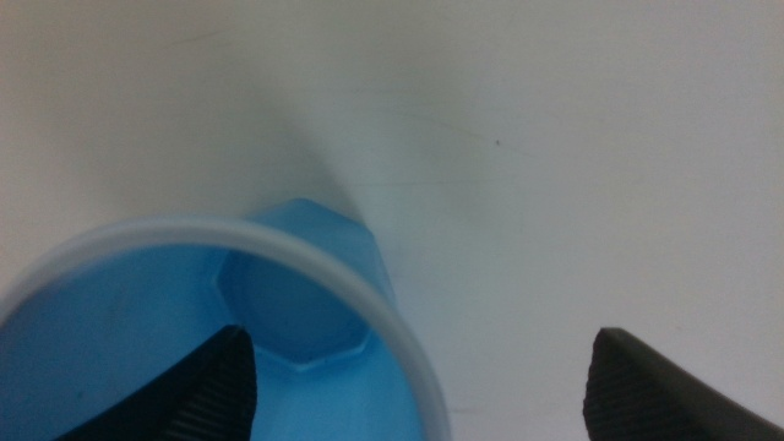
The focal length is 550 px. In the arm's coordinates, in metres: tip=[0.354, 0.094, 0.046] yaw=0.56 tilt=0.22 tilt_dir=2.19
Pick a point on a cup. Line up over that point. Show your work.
Cup: pixel (294, 312)
Spot straight below the gripper: (414, 328)
Error right in the image ~ -0.032 m
Error up in the image ~ 0.004 m
Image right, in the arm's axes = (cos(yaw), sin(yaw)) = (cos(0.56), sin(0.56)) = (0.847, 0.531)
Image up, in the arm's axes = (-sin(yaw), cos(yaw)) = (-0.531, 0.847)
Move = error right * image right + error up * image up = -0.032 * (0.847, 0.531) + 0.004 * (-0.531, 0.847) = (-0.029, -0.014) m
Goal = tip + move = (0.354, 0.094) + (-0.029, -0.014) = (0.325, 0.080) m
Distance to move = sqrt((-0.029)**2 + (-0.014)**2) = 0.032 m
Lined up before the move (within 0.02 m)? 0.032 >= 0.02, so no
